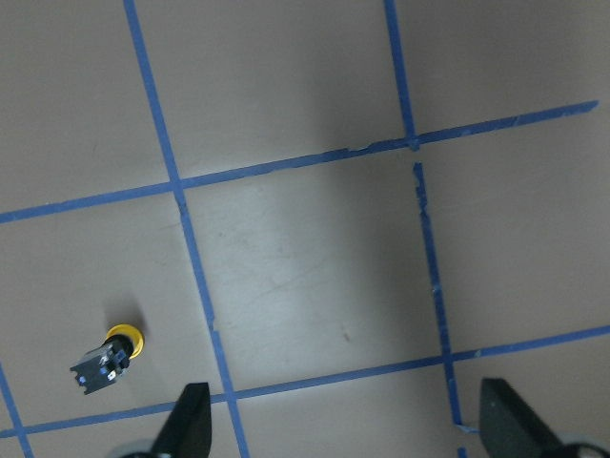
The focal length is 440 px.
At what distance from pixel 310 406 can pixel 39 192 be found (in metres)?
0.364

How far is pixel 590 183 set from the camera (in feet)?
1.478

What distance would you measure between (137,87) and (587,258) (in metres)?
0.491

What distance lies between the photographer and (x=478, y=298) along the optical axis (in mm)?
471

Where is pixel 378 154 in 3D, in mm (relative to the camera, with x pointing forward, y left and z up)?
(443, -71, 77)

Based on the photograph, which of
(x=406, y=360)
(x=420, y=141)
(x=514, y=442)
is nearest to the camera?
(x=514, y=442)

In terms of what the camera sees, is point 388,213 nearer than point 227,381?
Yes

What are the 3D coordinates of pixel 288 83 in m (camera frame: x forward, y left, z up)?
(0.429, 0.019, 0.143)

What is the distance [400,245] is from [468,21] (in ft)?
0.741

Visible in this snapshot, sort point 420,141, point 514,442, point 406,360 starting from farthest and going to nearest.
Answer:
point 406,360, point 420,141, point 514,442

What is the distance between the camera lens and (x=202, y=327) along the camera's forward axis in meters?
0.474

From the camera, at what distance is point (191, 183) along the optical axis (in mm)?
446

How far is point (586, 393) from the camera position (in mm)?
494

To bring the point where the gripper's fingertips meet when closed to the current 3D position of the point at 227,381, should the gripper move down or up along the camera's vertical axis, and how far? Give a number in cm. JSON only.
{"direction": "down", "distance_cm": 10.8}

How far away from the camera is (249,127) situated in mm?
436

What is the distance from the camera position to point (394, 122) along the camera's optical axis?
43.7 centimetres

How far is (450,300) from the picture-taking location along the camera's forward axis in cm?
47.1

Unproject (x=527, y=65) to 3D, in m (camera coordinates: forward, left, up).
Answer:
(0.429, -0.214, 0.161)

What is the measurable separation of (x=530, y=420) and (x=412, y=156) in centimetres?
35.3

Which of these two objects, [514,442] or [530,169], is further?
[530,169]

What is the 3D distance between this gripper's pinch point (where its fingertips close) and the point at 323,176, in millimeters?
307

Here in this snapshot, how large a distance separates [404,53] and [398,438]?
412mm

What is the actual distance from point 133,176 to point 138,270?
98 millimetres

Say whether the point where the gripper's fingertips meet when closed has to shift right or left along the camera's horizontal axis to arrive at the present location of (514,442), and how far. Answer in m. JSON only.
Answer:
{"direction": "right", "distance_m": 0.044}

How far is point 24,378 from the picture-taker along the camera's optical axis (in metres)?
0.483

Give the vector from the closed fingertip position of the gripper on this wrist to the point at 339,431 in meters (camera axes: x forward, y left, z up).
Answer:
(0.338, -0.024, -0.169)

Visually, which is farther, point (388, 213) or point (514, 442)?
point (388, 213)
